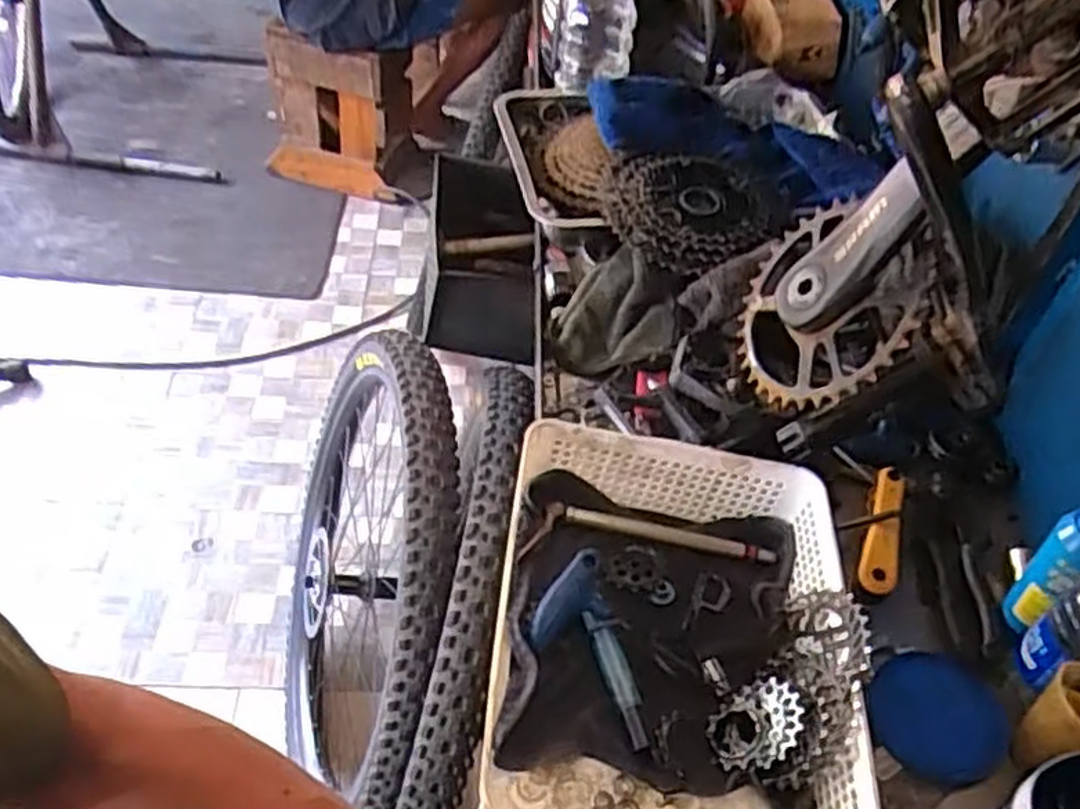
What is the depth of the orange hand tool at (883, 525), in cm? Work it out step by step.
Edge pixels: (884, 469), (876, 597)
Real size across the view ≈ 10.8 cm
Apparent size = √((884 − 876)² + (597 − 469)²) = 128 px
Focal length ≈ 900 px
Depth = focal length × real size ÷ apparent size = 900 × 10.8 ÷ 128 = 75.9 cm
